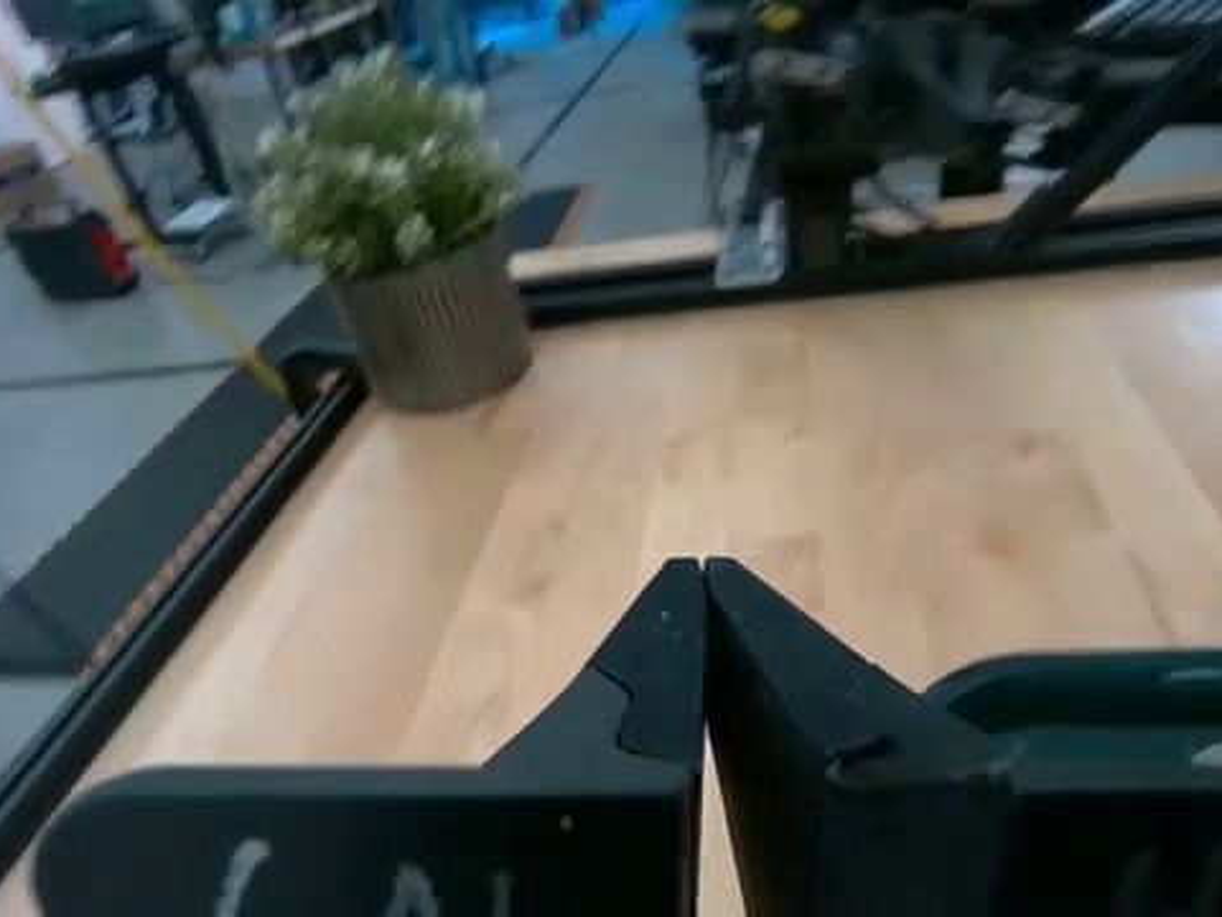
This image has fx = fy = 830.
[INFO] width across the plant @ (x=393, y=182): 16.1 cm
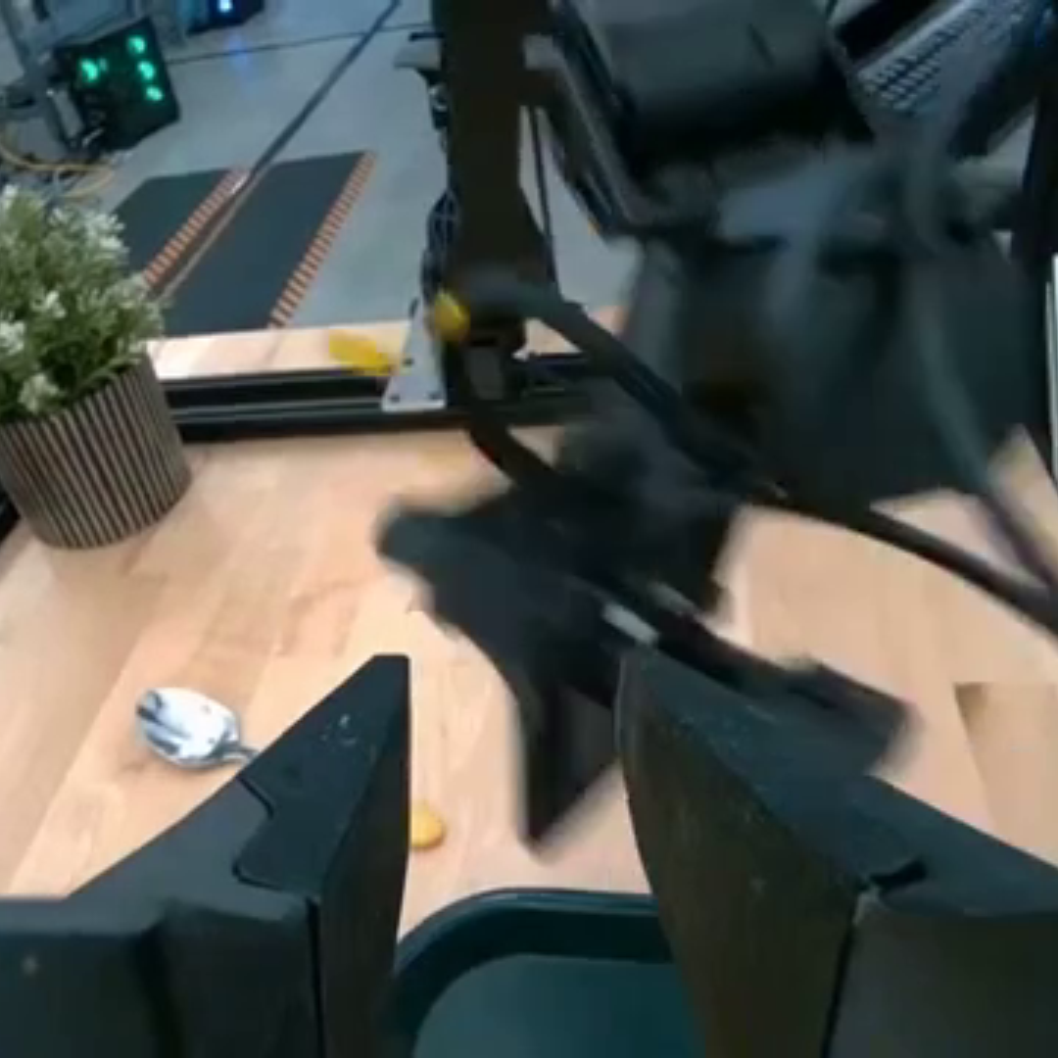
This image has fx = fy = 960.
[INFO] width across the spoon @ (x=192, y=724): 5.2 cm
